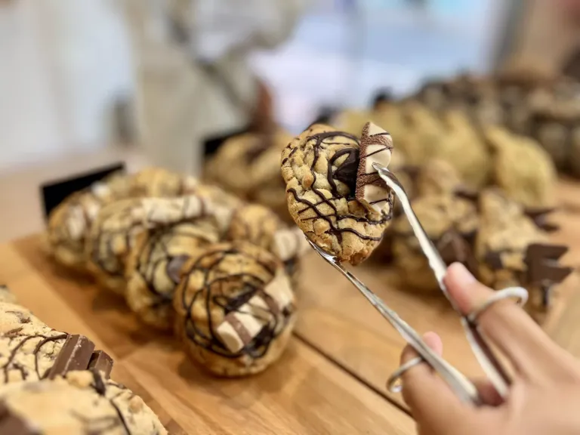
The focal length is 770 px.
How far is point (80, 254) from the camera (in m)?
0.633
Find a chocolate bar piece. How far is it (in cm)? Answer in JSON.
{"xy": [368, 173], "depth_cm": 44.4}
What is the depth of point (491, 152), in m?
0.823
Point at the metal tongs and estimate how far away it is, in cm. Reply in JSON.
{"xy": [467, 322], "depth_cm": 41.1}
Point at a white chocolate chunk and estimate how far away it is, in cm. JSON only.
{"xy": [243, 324], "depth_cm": 50.3}
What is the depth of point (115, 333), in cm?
57.8
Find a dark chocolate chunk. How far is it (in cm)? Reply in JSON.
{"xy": [545, 264], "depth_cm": 57.7}
